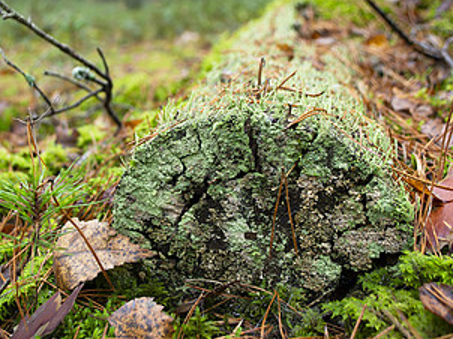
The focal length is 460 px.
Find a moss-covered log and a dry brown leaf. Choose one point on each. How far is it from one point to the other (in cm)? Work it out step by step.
Moss-covered log: at (267, 171), depth ≈ 24.8 cm
Dry brown leaf: at (84, 258), depth ≈ 25.6 cm
Gap across the image ≈ 11.2 cm
Depth gap = 25.6 - 24.8 = 0.8 cm
Distance = √(gap across the image² + depth gap²) = √(11.2² + 0.8²) = 11.2 cm
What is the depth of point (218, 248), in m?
0.26
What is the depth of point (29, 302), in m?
0.26
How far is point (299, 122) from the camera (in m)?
0.24
